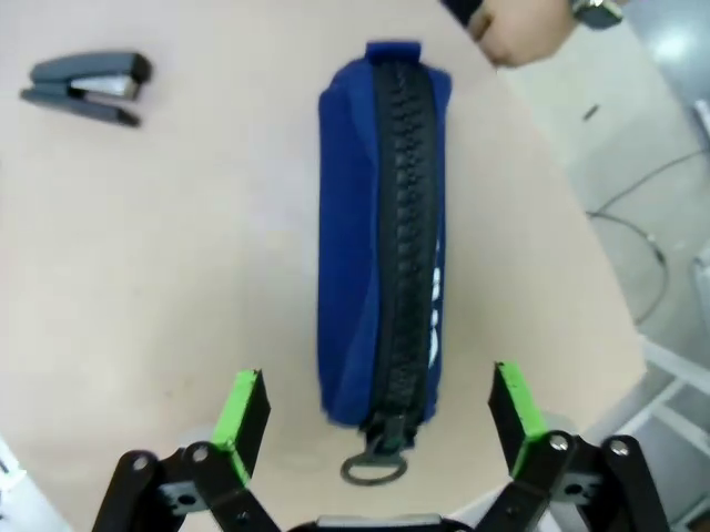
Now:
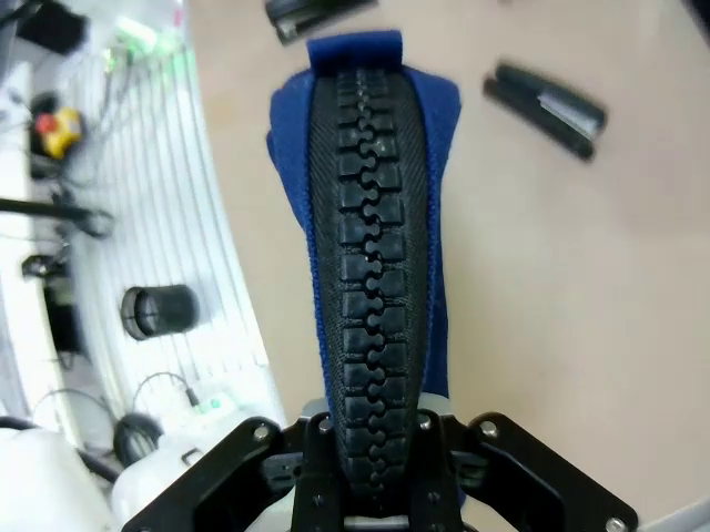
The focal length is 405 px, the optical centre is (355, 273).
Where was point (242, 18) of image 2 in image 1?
out of view
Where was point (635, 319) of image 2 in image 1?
[253, 299]
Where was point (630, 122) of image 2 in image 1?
[192, 52]
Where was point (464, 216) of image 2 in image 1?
[46, 247]
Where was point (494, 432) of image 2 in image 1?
on the gripper
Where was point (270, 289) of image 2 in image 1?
out of view
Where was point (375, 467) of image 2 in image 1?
moved
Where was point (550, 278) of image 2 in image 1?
[134, 284]
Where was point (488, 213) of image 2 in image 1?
[62, 235]
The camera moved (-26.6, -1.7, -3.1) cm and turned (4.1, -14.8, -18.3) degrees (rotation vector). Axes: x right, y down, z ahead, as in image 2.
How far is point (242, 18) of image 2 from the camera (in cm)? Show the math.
Same point in image 1: out of view, so can't triangulate
Estimated depth ≈ 42.5 cm
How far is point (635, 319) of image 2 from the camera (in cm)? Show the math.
Same point in image 1: (253, 299)
Lens distortion: too large to triangulate
Estimated depth ≈ 31.3 cm
